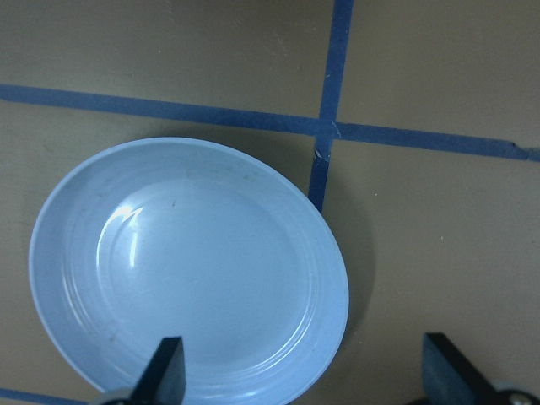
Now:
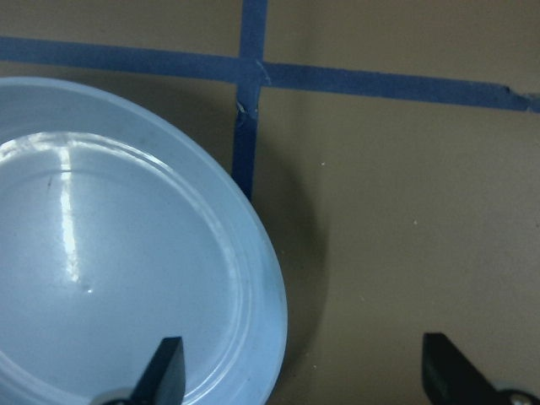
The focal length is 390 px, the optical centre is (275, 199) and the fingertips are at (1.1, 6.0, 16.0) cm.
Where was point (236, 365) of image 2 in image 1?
[303, 340]
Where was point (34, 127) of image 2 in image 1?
[169, 167]
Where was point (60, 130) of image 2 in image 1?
[187, 168]
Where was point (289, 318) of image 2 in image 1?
[349, 306]
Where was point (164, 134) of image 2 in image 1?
[262, 172]
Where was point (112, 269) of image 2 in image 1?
[214, 266]
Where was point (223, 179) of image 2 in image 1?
[305, 203]
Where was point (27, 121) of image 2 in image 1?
[166, 163]
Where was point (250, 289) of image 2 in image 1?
[317, 284]
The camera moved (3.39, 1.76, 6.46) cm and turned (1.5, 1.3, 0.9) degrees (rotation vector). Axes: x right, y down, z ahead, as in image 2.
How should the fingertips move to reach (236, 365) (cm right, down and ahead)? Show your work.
Same point in image 1: (303, 340)
Lens distortion: small
With the camera's turn undone = (303, 340) rotated by (-1.5, -1.3, -0.9) degrees = (297, 351)
Shift in x = 297 - 236 = 61 px
Pixels from centre = 297 - 275 = 22 px
Depth = (focal length · move right - pixels from centre · move ahead) / shift = (390 · 3.39 - 22 · 6.46) / 61 = (1322.1 - 142.12) / 61 = 1179.98 / 61 = 19.3 cm
Right of the camera = (x - centre x) · depth / focal length = (236 - 275) · 19.3 / 390 = -1.9 cm
Down from the camera = (y - centre y) · depth / focal length = (365 - 199) · 19.3 / 390 = 8.2 cm
Offset = (right, down, depth) - fingertips = (-1.9, 8.2, 19.3) - (1.1, 6.0, 16.0) = (-3.0, 2.2, 3.3) cm
Is that point where the fingertips would close? no
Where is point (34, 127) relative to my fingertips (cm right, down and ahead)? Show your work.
Same point in image 1: (169, 167)
Lens distortion: small
With the camera's turn undone = (169, 167) rotated by (-1.5, -1.3, -0.9) degrees = (159, 179)
Shift in x = 159 - 34 = 125 px
Pixels from centre = 159 - 275 = -116 px
Depth = (focal length · move right - pixels from centre · move ahead) / shift = (390 · 3.39 - (-116) · 6.46) / 125 = (1322.1 - (-749.36)) / 125 = 2071.46 / 125 = 16.6 cm
Right of the camera = (x - centre x) · depth / focal length = (34 - 275) · 16.6 / 390 = -10.3 cm
Down from the camera = (y - centre y) · depth / focal length = (127 - 199) · 16.6 / 390 = -3.1 cm
Offset = (right, down, depth) - fingertips = (-10.3, -3.1, 16.6) - (1.1, 6.0, 16.0) = (-11.4, -9.1, 0.6) cm
Is that point where the fingertips would close? no
